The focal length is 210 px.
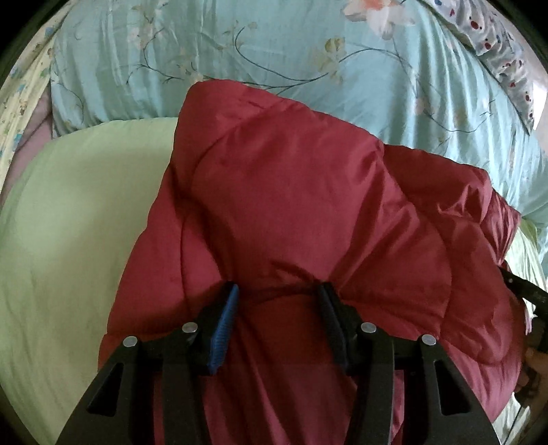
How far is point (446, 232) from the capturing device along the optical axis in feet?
0.410

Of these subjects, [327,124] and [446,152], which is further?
[446,152]

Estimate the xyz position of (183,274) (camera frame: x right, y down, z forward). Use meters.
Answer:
(-0.050, 0.026, 0.107)

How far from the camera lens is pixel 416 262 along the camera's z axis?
116mm

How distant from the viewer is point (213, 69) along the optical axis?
0.647ft

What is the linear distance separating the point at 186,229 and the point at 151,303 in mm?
47

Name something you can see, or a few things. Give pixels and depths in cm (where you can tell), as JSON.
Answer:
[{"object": "pale green sheet", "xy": [69, 239]}, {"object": "dark red quilted puffer jacket", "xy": [301, 212], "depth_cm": 11.8}, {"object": "light blue flowered duvet", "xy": [274, 51]}, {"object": "spotted pillow", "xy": [506, 51]}]

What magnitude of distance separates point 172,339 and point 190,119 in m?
0.130

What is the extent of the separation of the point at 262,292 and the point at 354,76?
0.311m

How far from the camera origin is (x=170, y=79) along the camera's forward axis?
210mm

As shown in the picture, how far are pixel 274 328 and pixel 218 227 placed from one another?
0.062 metres

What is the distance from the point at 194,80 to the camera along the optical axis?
0.211 metres

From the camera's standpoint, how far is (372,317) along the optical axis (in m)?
0.103

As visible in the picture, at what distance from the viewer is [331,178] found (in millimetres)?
129

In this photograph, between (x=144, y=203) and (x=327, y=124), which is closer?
(x=327, y=124)

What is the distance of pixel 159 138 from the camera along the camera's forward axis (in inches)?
10.63

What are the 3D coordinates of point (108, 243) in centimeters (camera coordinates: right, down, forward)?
(-17.5, 1.7, 17.5)

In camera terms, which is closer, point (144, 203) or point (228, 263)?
point (228, 263)
